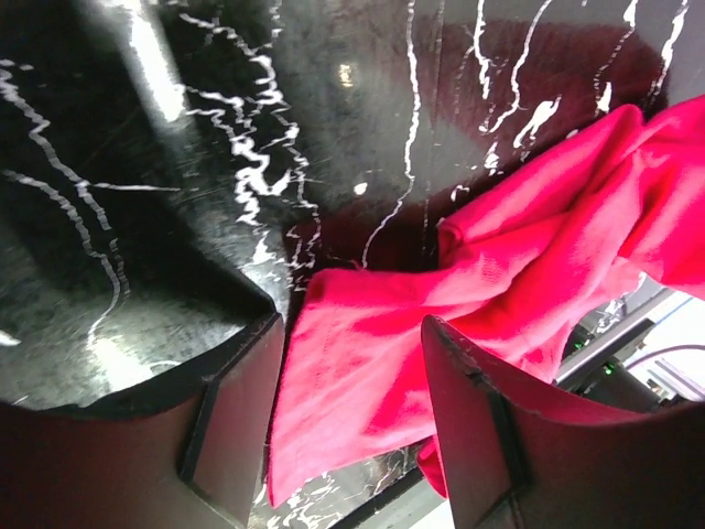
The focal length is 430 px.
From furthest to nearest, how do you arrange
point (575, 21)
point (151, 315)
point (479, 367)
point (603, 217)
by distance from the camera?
point (603, 217) > point (575, 21) > point (151, 315) > point (479, 367)

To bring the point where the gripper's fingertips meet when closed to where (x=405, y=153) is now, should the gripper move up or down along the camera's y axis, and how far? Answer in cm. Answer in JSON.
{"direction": "up", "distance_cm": 5.6}

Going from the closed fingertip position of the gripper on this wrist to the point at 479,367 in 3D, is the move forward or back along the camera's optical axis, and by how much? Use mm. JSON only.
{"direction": "back", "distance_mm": 53}

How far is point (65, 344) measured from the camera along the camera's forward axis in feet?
0.368

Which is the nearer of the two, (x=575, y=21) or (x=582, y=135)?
(x=575, y=21)

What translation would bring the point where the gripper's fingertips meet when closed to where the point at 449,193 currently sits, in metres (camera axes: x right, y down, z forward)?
(0.038, -0.048, 0.014)

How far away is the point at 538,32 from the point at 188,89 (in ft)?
0.369

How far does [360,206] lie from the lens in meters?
0.141

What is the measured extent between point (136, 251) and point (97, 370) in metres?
0.042

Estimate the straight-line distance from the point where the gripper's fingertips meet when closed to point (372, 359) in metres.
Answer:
0.039

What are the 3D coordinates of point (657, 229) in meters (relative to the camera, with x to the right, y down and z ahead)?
(0.149, -0.019, 0.209)

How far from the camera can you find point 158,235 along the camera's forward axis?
10.8 cm

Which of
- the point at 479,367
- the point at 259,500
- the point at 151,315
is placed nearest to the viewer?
the point at 479,367

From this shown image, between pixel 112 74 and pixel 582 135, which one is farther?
pixel 582 135

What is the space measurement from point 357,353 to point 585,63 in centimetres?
14.2

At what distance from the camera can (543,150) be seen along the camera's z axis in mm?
180

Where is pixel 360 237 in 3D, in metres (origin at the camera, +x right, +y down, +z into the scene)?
(0.002, -0.011, 0.150)

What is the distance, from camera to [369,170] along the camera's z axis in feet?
0.441

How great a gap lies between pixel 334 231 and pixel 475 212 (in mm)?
59

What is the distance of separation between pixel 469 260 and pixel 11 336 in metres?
0.139

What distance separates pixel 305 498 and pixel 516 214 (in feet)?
0.693

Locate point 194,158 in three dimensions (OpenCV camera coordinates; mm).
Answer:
(-38, -26, 102)

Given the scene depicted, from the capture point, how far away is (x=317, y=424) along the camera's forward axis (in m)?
0.205

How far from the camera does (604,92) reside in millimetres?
179

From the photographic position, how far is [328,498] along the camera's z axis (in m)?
0.289

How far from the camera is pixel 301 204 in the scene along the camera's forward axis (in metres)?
0.127
